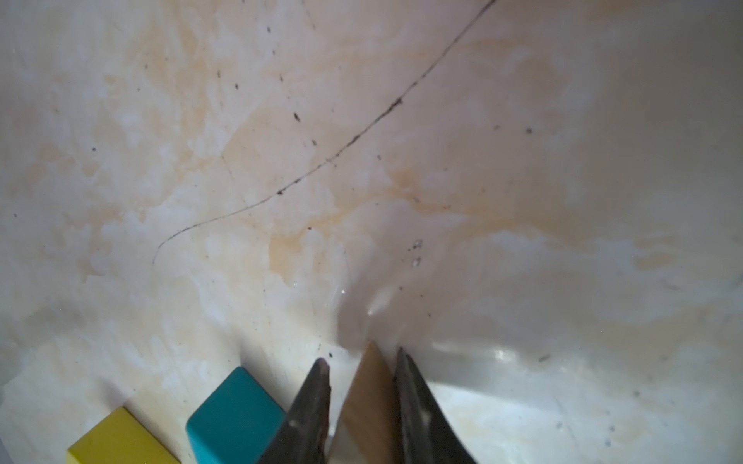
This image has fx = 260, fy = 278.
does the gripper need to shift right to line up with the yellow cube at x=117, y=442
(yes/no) no
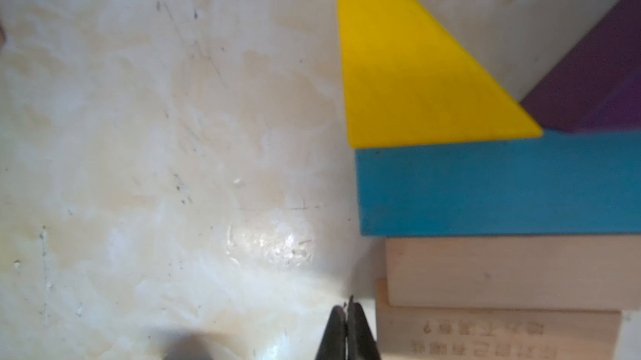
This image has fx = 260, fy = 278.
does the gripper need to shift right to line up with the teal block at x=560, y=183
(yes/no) yes
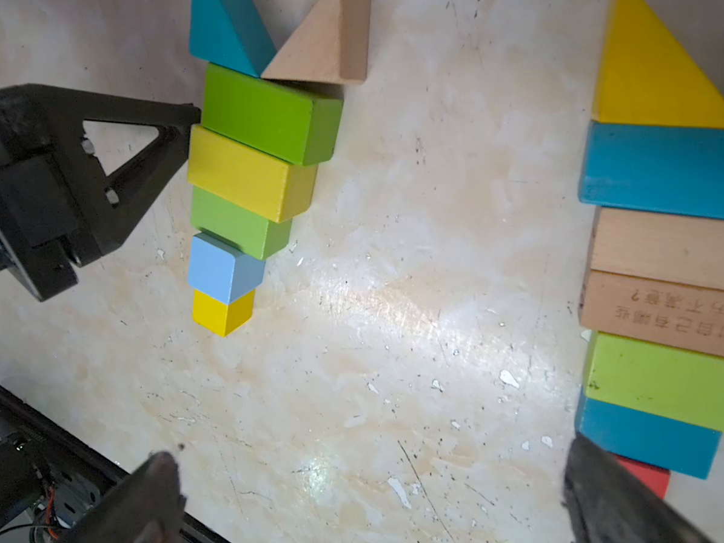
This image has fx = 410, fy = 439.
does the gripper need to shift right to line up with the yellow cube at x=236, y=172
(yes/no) no
